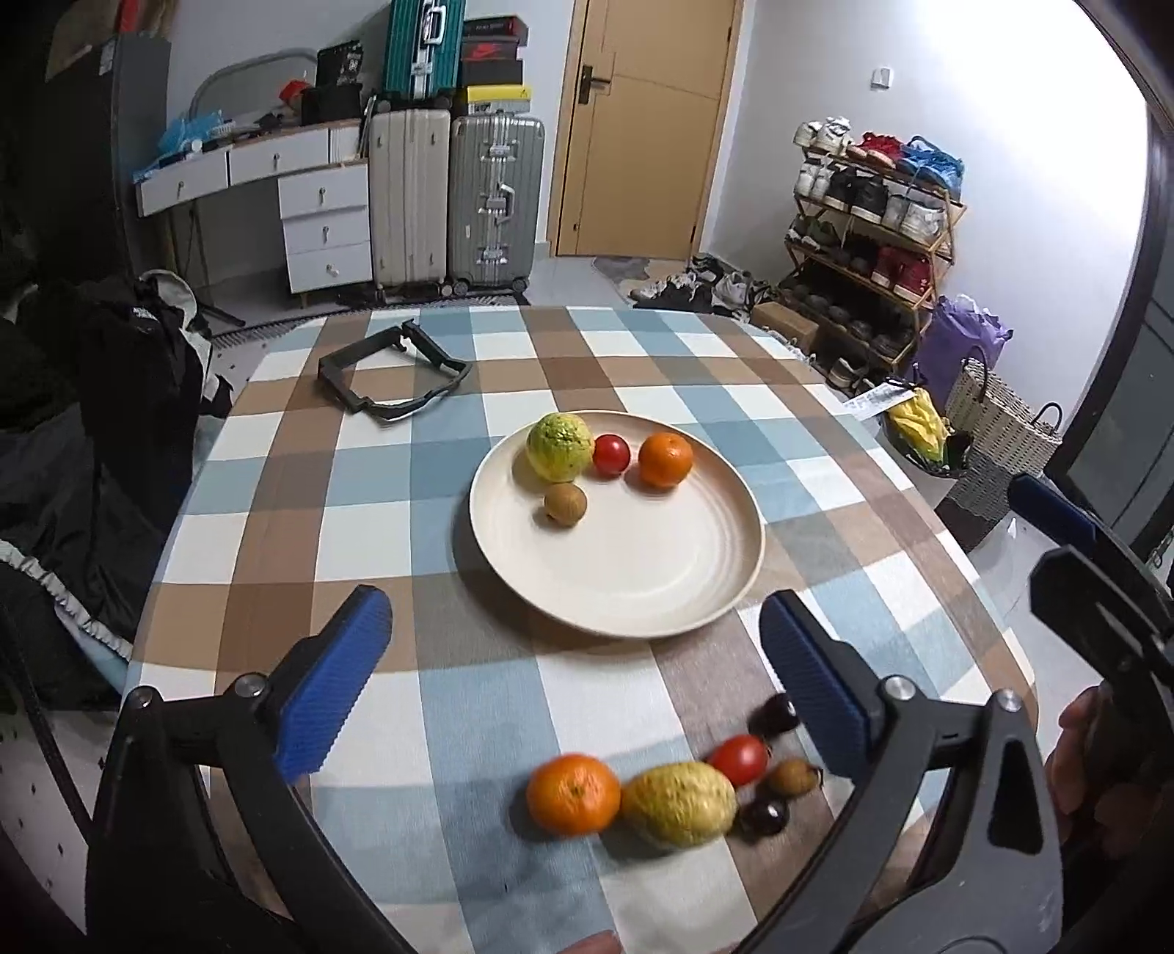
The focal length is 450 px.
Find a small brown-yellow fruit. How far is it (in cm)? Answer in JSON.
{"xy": [564, 501], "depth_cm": 29.0}
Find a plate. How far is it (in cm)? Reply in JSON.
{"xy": [650, 564], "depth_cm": 28.9}
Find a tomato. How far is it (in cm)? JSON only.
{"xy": [743, 756], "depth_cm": 17.4}
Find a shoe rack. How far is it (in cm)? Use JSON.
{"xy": [800, 249], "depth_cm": 155.8}
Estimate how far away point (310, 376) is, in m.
0.412
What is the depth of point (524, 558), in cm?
27.9
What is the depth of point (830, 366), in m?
1.574
